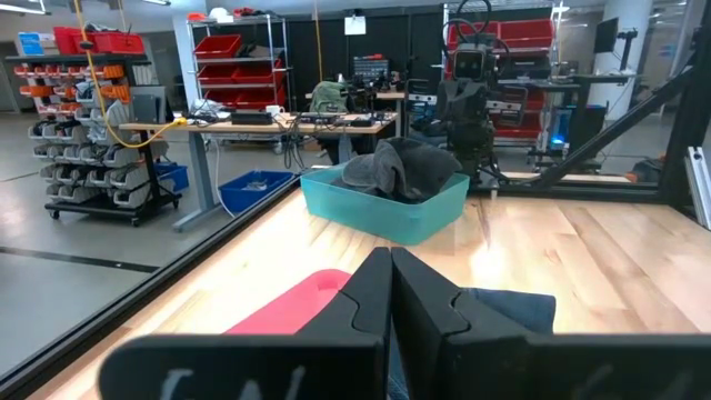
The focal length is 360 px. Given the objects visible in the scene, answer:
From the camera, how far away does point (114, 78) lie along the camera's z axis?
2.498 m

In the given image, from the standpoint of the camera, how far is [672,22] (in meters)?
3.119

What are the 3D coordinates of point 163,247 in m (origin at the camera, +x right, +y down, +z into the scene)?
(-1.372, 0.305, 2.521)

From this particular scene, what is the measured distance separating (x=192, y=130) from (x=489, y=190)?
2.108 metres

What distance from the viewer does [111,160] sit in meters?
2.675

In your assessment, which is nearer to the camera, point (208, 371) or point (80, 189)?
point (208, 371)

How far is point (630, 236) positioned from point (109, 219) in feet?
11.571

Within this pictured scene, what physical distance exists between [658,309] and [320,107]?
2709 millimetres

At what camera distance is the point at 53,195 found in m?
3.032

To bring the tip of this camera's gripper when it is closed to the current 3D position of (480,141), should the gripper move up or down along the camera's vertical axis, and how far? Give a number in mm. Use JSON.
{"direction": "up", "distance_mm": 140}

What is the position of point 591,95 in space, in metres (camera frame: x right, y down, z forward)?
(2.118, -0.990, 3.236)

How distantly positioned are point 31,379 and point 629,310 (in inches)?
22.60

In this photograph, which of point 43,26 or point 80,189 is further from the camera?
point 43,26

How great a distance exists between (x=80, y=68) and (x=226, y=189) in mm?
1291

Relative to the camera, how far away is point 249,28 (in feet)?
14.842

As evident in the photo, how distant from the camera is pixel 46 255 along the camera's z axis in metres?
2.447

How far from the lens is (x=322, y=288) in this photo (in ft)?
1.121

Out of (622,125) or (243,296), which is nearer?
(243,296)

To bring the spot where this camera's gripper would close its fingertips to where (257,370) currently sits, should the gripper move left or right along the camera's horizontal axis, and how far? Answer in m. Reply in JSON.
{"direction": "left", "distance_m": 0.020}

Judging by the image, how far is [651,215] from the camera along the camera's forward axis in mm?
618

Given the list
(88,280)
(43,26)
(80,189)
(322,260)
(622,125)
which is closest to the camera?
(322,260)

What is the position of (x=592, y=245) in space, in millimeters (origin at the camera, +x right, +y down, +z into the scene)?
(340, 60, 518)

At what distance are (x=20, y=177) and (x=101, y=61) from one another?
8.867 feet

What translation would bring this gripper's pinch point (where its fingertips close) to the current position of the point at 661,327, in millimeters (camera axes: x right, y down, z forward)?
(291, 103, 244)

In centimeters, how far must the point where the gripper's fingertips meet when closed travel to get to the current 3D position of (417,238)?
43.0

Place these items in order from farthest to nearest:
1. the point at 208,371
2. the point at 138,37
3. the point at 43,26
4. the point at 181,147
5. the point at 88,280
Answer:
the point at 43,26 → the point at 181,147 → the point at 138,37 → the point at 88,280 → the point at 208,371

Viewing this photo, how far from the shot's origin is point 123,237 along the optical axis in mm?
2700
